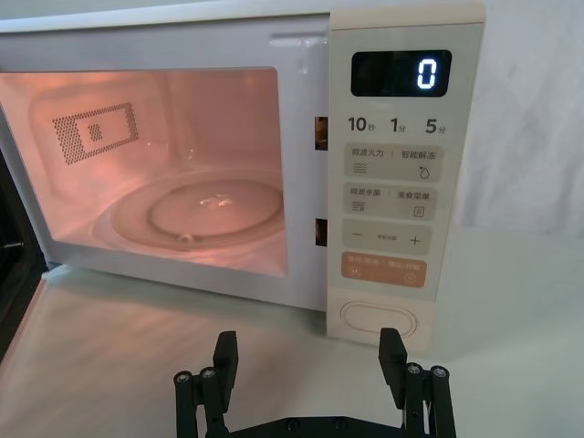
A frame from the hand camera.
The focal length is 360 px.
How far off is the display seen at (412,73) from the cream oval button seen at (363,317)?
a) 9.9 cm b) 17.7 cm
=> b
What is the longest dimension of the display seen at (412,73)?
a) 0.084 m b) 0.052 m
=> b
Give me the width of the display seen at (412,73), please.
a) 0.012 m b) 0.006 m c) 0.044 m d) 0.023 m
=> d
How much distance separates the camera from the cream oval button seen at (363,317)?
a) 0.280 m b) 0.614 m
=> a
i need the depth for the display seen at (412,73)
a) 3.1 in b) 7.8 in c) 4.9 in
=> b
